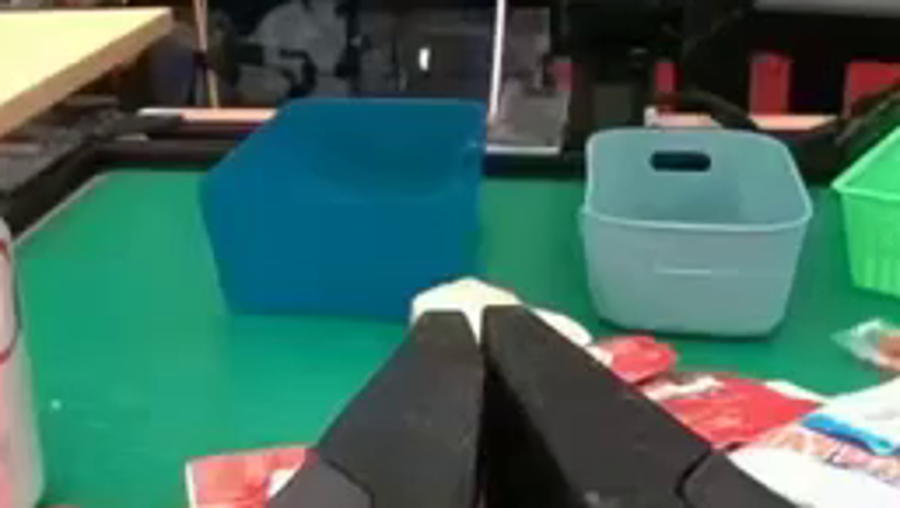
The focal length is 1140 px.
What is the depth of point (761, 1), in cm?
102.6
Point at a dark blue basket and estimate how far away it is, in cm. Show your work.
Location: (337, 197)
Edges: (204, 204), (474, 211)
Span in the image = √((474 − 204)² + (211 − 204)²) = 270 px
True span ≈ 13.5 cm
Depth = focal length × true span / span in the image = 1140 × 13.5 / 270 = 57.0 cm
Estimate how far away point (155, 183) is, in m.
0.778
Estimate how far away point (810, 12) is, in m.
1.000
